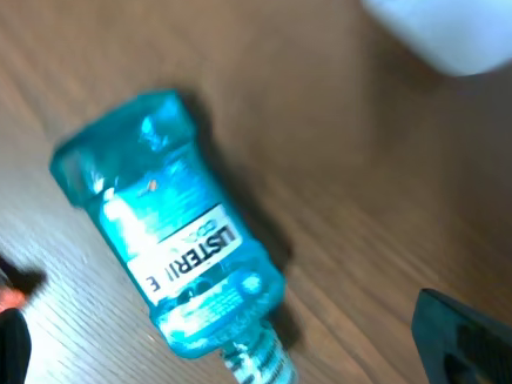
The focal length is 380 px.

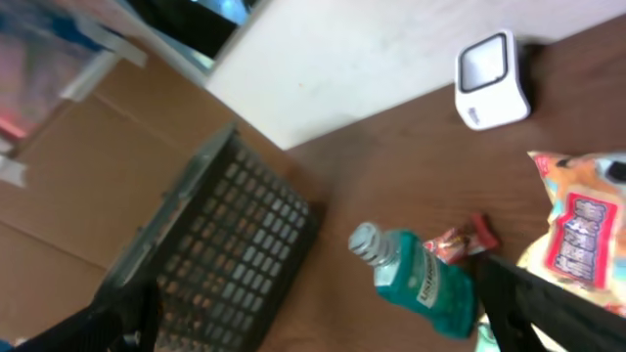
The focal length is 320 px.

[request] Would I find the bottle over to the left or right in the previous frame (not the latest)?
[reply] Left
